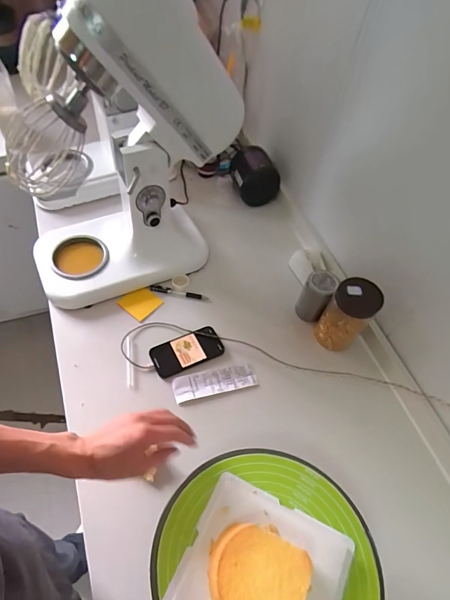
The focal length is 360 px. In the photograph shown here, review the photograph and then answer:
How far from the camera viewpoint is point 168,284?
0.843 meters

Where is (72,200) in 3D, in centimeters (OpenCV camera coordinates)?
(-41.0, -25.7, 96.7)

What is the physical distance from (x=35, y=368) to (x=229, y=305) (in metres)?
1.146

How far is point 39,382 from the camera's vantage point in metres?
1.525

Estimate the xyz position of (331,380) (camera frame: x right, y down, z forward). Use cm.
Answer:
(20.1, 15.8, 69.8)

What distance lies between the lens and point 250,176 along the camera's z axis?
0.985 metres

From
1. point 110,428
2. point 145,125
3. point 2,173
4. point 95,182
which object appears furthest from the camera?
point 2,173

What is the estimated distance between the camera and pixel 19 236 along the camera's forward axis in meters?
1.264

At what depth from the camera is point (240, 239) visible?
38.87 inches

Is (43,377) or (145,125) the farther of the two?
(43,377)

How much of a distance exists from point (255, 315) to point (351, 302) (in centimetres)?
21.6

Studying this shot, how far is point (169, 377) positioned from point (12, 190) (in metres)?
0.857

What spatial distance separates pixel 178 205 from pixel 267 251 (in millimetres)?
249

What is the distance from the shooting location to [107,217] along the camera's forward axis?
0.940 metres

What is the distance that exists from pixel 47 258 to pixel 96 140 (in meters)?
0.472

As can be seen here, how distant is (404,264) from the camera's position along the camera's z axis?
2.461 feet

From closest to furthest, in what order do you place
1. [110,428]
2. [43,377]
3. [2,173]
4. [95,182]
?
[110,428] → [95,182] → [2,173] → [43,377]

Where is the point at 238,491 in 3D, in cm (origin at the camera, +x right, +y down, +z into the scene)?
(1.7, 26.4, 46.6)

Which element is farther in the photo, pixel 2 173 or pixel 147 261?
pixel 2 173

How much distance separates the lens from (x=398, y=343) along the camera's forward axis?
747 mm

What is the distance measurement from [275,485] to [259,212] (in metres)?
0.744

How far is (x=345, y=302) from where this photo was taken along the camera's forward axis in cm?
70.7

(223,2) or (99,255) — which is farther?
(223,2)
